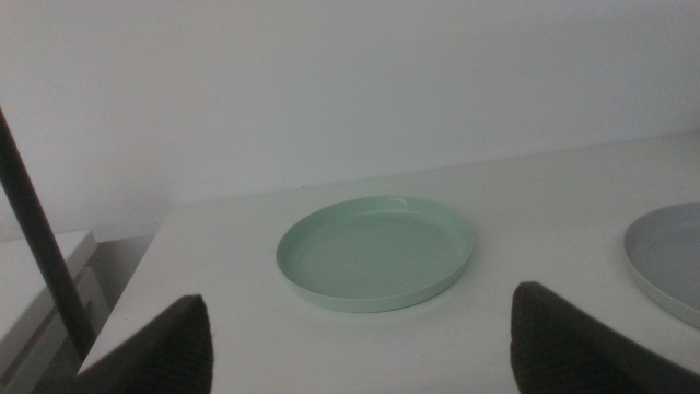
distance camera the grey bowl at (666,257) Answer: Roughly 15.7 inches.
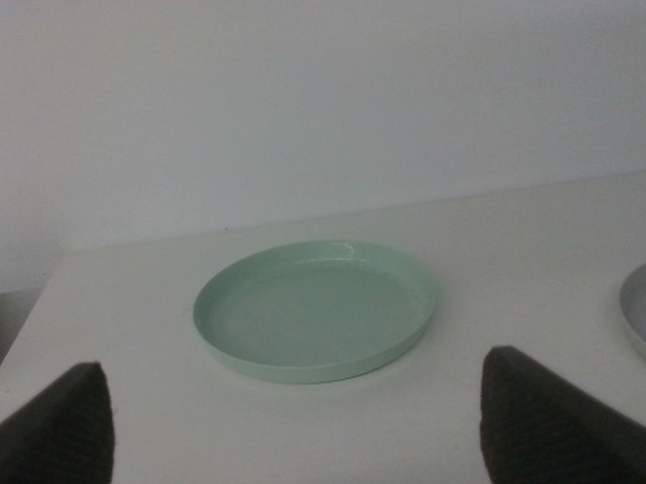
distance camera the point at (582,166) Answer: Roughly 25.2 inches.
